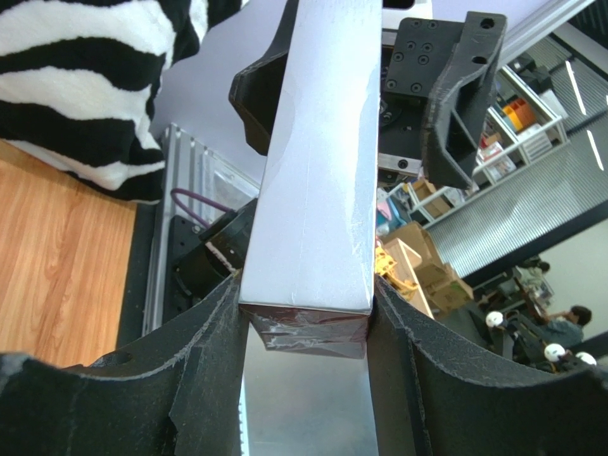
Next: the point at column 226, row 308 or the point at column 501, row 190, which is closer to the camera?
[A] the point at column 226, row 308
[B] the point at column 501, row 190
A
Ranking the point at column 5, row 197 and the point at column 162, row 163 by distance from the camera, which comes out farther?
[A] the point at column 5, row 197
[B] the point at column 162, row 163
B
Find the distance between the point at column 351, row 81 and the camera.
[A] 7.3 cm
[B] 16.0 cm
B
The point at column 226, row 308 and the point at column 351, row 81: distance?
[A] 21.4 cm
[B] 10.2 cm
B
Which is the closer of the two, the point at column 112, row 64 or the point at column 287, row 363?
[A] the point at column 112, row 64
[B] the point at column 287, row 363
A
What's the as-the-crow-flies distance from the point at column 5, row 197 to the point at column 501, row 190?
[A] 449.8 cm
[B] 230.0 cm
A
